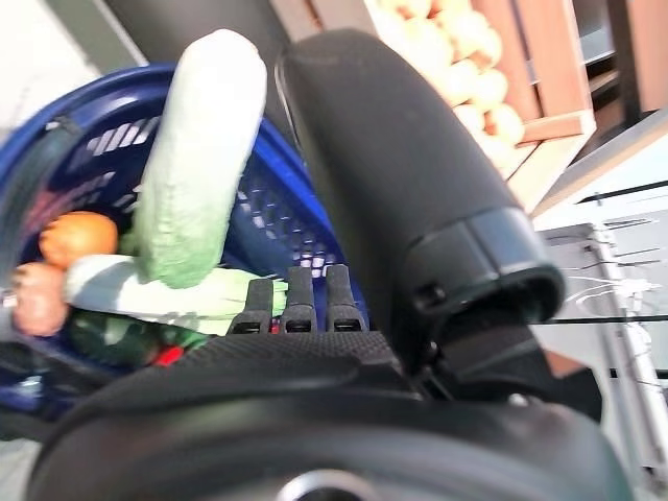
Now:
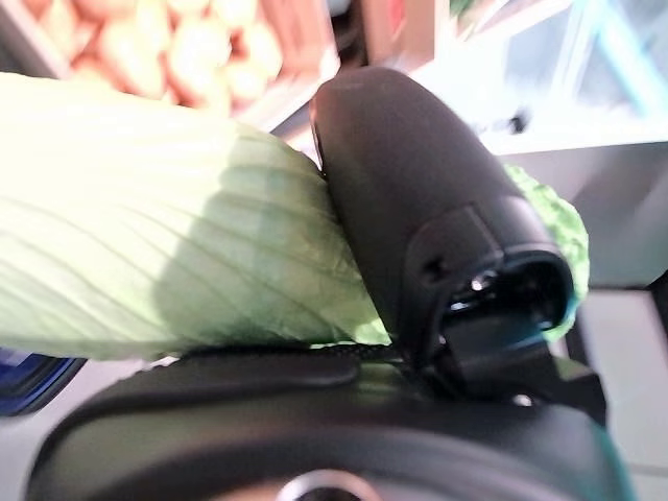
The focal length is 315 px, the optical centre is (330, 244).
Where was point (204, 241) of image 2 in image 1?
out of view
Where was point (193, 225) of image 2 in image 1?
out of view
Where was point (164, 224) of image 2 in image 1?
out of view
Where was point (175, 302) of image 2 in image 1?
out of view
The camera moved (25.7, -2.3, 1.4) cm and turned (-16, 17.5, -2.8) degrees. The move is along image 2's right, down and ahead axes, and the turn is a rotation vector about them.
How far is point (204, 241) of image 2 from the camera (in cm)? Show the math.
Match in image 1: out of view, so can't triangulate
Depth ≈ 8.6 cm
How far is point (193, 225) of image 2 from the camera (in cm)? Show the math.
Match in image 1: out of view, so can't triangulate
Depth ≈ 8.6 cm
